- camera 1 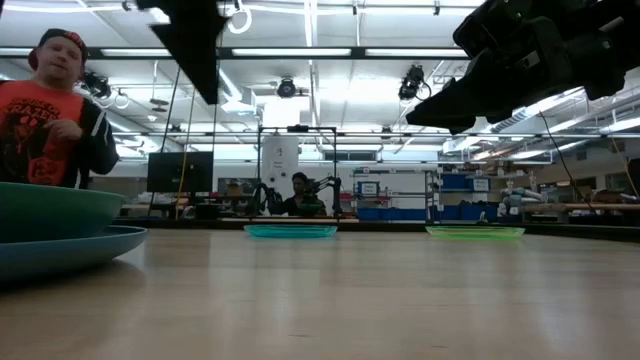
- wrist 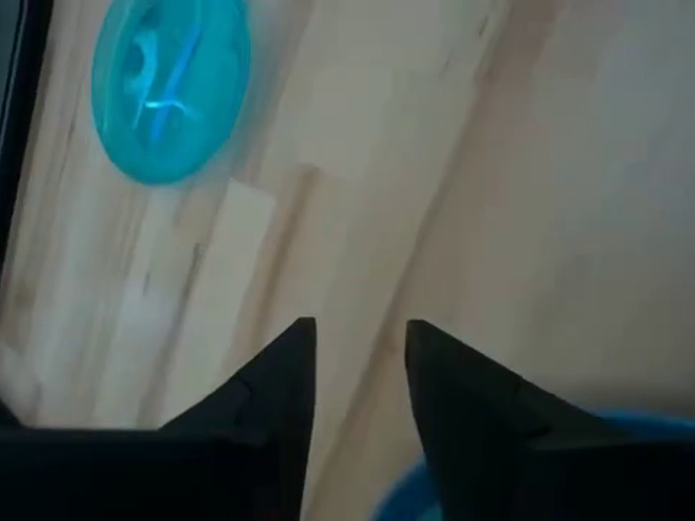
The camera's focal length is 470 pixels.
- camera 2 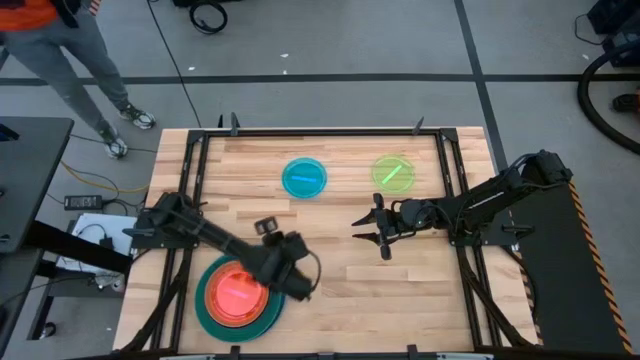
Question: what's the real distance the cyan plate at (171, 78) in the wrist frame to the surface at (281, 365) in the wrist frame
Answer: Best guess: 0.306 m.

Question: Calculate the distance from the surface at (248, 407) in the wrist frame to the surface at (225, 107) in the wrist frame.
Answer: I'd say 0.270 m.

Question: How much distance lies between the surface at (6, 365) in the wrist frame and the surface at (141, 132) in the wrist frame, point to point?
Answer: About 0.293 m apart.

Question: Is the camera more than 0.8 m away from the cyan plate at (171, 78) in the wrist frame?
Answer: No

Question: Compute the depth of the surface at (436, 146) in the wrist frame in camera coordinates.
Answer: Somewhere near 0.237 m.

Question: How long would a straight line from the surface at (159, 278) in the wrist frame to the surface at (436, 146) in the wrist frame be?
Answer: Looks like 0.218 m.

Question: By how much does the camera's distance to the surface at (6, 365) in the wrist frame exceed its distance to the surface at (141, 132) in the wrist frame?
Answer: by 0.107 m

